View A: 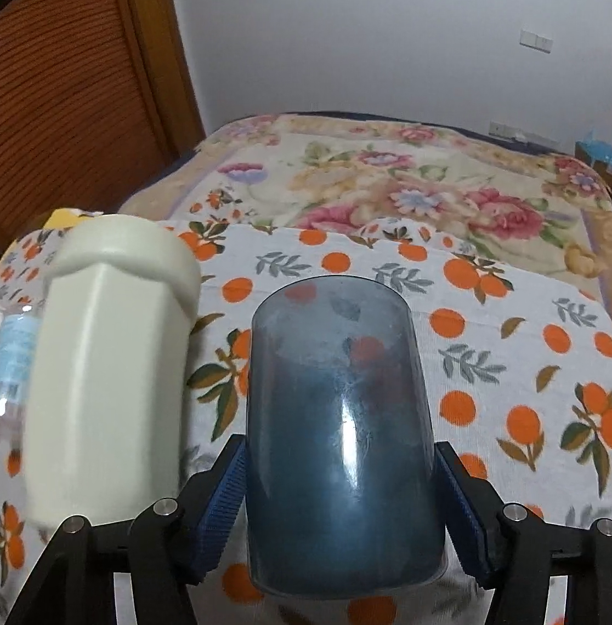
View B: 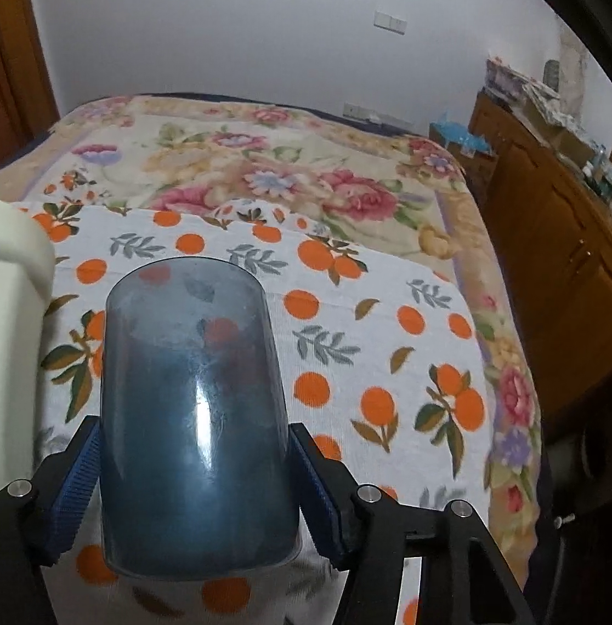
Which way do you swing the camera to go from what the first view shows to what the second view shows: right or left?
Right.

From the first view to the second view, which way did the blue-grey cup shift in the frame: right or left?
Left.

